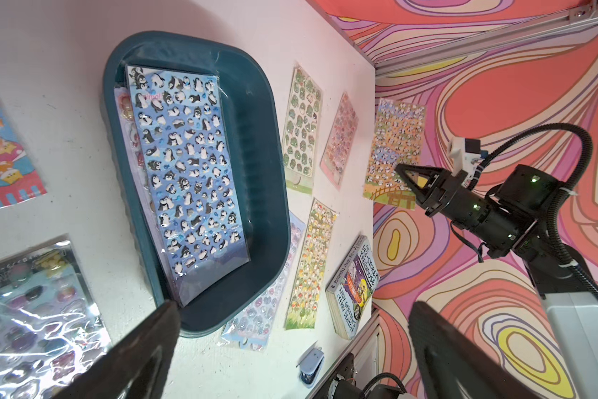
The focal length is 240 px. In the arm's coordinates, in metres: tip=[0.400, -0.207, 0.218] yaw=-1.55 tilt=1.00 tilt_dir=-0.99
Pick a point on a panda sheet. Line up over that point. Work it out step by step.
Panda sheet: pixel (392, 138)
Going straight down, the gripper lands at: (144, 253)
Offset right in the image ~ 0.412 m
Offset up in the image ~ 0.127 m
Image right, in the arm's axes = (cos(yaw), sin(yaw)) = (cos(-1.55), sin(-1.55)) = (0.021, -1.000)
Image up, in the arm's axes = (-sin(yaw), cos(yaw)) = (1.000, 0.021)
Move = offset right * image right + offset up * image up = 0.412 * (0.021, -1.000) + 0.127 * (1.000, 0.021) = (0.136, -0.409) m
Goal = tip + move = (0.400, -0.207) + (0.136, -0.409) = (0.536, -0.616) m
Length of the move = sqrt(0.136**2 + (-0.409)**2) = 0.431 m
Lined up to begin with (within 0.02 m)? 0.431 >= 0.02, so no
